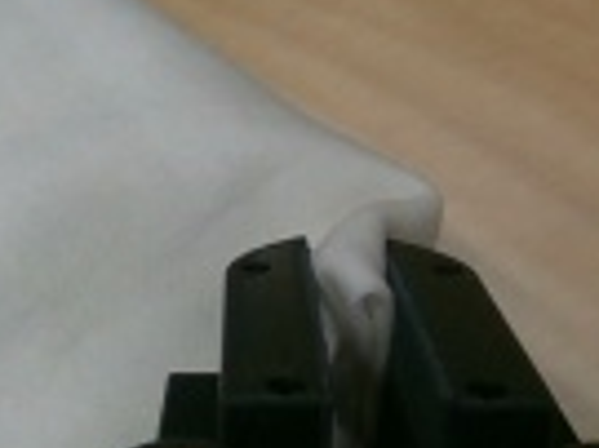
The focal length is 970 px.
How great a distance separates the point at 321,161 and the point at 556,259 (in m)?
0.034

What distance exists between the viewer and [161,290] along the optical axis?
0.117 meters

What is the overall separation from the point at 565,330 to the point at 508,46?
0.050m

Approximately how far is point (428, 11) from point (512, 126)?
0.090 feet

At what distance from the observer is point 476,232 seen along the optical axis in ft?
0.437

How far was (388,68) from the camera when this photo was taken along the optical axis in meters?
0.153

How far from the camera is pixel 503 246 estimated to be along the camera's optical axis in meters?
0.132

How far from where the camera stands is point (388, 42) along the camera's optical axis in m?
0.157

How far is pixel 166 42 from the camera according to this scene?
0.516 ft

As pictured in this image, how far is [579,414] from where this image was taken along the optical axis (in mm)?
118

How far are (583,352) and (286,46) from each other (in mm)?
69

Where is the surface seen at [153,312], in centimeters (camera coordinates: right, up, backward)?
(-1.8, -1.1, -11.5)

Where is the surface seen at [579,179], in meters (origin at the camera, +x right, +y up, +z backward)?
(0.039, 0.006, -0.137)

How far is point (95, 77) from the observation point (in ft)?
0.504

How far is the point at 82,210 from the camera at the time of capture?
13.1 cm

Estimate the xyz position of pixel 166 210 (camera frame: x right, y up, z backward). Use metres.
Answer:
(-0.018, 0.002, -0.129)
